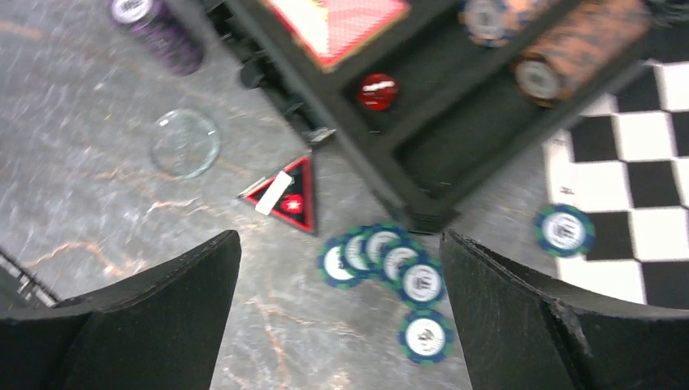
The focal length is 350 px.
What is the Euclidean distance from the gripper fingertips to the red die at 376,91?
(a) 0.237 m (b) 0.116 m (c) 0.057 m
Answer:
(b) 0.116 m
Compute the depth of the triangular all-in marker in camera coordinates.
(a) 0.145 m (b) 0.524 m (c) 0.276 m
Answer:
(c) 0.276 m
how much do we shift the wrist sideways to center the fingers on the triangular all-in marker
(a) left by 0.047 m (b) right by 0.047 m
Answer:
(a) left by 0.047 m
